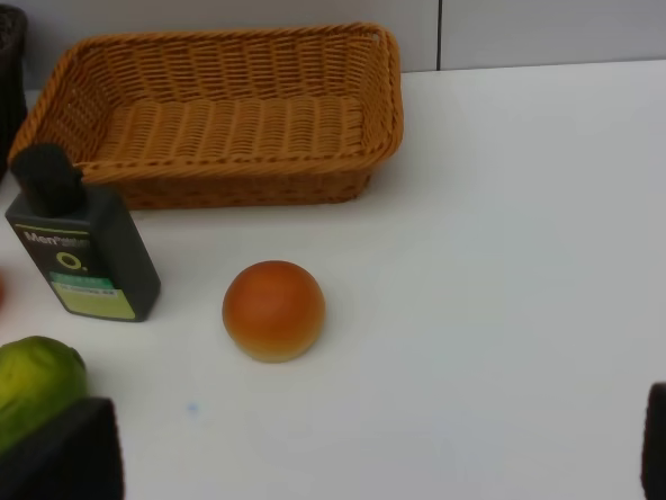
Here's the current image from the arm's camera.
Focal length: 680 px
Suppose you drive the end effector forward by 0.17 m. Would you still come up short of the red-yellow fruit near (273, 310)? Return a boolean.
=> true
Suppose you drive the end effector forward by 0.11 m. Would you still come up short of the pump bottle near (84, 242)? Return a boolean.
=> true
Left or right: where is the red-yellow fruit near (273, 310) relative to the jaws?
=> left
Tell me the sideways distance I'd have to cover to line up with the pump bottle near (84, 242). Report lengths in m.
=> left 0.167 m
